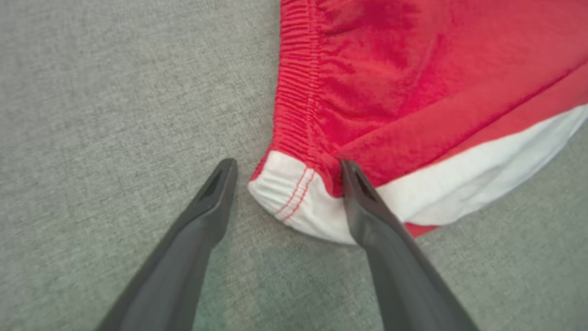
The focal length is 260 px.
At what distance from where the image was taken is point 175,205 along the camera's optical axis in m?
0.095

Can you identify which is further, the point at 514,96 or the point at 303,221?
the point at 514,96

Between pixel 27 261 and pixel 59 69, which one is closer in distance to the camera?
pixel 27 261

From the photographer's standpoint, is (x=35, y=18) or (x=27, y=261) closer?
(x=27, y=261)

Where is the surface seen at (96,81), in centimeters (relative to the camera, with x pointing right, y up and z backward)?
(-8.7, 3.7, -10.5)

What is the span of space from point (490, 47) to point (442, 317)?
132mm

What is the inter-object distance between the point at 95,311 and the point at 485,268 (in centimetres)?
15.1

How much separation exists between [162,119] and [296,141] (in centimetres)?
5.7

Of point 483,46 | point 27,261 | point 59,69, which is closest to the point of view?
point 27,261

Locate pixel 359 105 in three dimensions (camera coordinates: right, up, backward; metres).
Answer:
(0.027, 0.025, -0.106)

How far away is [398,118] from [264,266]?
0.079 meters

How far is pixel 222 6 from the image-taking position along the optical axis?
129 millimetres

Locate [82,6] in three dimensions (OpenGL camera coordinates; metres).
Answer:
(-0.108, 0.081, -0.118)

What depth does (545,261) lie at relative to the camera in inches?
4.71

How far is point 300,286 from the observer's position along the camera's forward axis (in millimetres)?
96

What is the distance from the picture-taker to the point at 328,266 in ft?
0.327

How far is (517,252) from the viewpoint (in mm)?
118

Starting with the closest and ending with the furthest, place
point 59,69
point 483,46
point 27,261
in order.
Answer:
point 27,261
point 59,69
point 483,46

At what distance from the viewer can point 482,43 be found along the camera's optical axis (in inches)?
4.99

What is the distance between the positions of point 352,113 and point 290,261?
6.4cm

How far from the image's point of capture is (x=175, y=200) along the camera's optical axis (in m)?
0.096

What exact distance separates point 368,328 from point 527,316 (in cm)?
7.5

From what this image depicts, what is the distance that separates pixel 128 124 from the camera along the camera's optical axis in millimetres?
101
